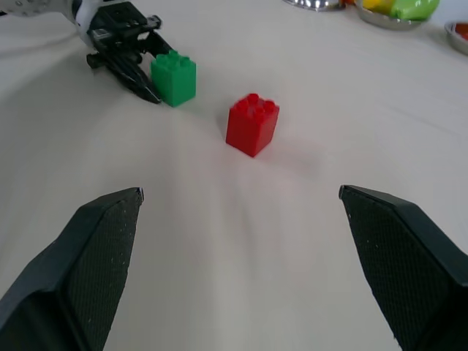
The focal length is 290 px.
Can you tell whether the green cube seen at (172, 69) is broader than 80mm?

No.

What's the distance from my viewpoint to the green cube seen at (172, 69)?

262mm.

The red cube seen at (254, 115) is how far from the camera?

225mm.

